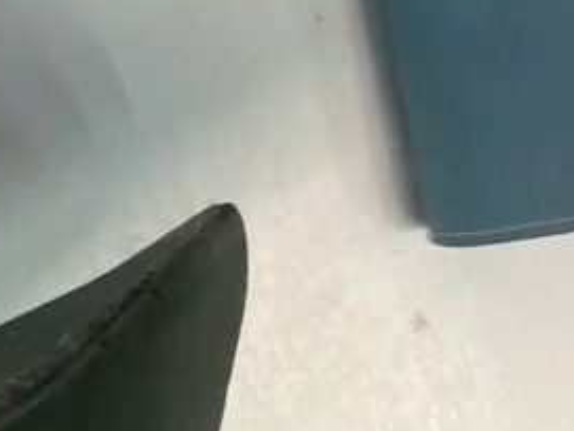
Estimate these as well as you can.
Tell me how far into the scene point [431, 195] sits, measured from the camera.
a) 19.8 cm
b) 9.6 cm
a

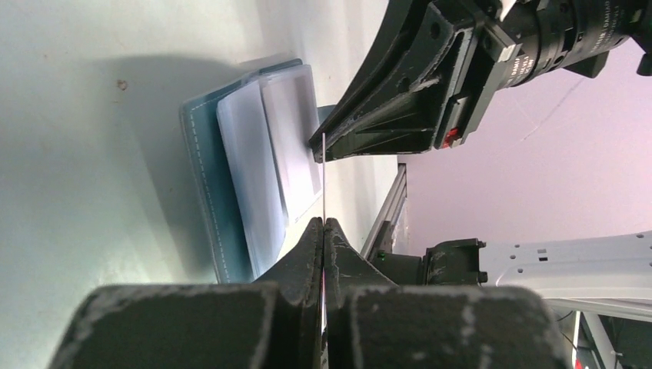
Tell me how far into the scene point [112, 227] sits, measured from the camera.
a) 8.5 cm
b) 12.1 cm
b

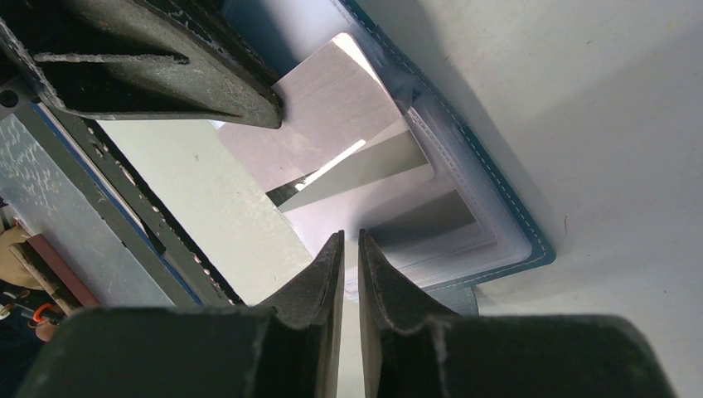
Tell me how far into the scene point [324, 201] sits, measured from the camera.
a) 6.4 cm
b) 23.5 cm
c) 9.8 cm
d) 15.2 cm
d

